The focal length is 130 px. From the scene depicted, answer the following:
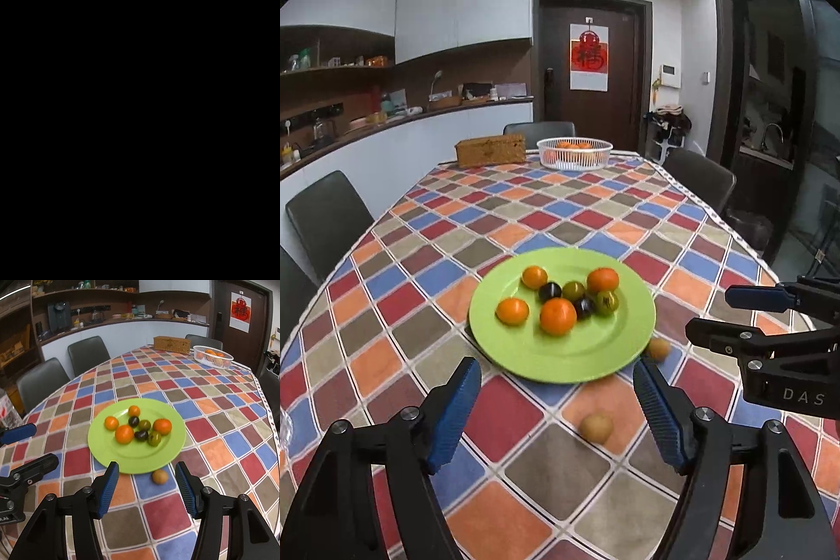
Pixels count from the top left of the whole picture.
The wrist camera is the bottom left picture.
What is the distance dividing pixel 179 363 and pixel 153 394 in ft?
1.183

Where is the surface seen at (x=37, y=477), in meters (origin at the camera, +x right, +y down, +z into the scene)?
(-0.093, 0.049, 0.084)

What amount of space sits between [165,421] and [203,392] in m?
0.251

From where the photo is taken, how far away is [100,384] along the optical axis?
51.0 cm

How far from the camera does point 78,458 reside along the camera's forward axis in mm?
263

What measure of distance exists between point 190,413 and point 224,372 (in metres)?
0.471

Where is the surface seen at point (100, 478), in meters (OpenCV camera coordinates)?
(-0.031, 0.044, 0.092)

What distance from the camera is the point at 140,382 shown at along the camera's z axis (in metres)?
0.489

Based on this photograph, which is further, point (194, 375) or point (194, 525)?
point (194, 375)

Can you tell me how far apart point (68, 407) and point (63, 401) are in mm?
63

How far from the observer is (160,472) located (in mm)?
211

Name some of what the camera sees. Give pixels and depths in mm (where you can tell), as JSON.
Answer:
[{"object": "white basket", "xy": [213, 356], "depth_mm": 569}, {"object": "green plate", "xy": [106, 445], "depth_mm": 274}, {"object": "plastic water bottle", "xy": [3, 407]}]

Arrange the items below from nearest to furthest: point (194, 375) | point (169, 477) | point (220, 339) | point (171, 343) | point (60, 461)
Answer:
point (169, 477), point (60, 461), point (194, 375), point (171, 343), point (220, 339)

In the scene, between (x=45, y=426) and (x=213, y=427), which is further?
(x=45, y=426)

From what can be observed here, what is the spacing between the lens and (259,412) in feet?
1.117

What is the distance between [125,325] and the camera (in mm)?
1327

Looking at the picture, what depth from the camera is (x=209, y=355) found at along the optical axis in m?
0.604

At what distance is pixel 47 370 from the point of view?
0.726 meters
